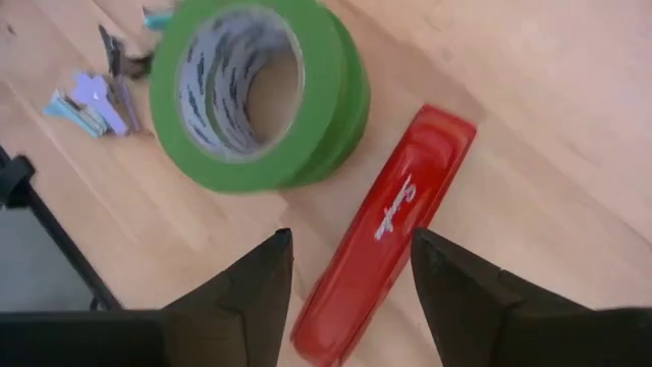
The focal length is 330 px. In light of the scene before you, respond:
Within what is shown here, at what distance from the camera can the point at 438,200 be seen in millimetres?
193

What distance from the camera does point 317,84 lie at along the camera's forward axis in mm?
163

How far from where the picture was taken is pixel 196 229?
28.1 cm

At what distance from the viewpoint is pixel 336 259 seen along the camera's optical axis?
0.618 ft

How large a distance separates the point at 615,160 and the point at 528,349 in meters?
0.195

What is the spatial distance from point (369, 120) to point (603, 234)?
15.7cm

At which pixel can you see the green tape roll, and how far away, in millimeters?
(255, 97), 258 millimeters

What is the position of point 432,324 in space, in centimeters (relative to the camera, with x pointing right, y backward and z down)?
(3.0, -9.1, 3.8)

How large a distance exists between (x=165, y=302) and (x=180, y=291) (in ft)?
0.070

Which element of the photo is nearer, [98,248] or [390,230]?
[390,230]

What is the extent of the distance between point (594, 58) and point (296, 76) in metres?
0.186

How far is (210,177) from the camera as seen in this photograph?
0.190m

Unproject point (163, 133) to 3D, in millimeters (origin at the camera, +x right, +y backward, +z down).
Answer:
(-96, -197, -32)

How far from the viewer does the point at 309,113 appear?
165 millimetres

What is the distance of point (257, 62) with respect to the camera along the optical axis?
24.4cm

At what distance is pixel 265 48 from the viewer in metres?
0.231

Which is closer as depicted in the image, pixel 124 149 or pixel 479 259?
pixel 479 259

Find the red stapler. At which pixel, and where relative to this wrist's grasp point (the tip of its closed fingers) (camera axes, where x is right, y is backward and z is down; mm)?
(392, 220), offset (24, -59, -1)
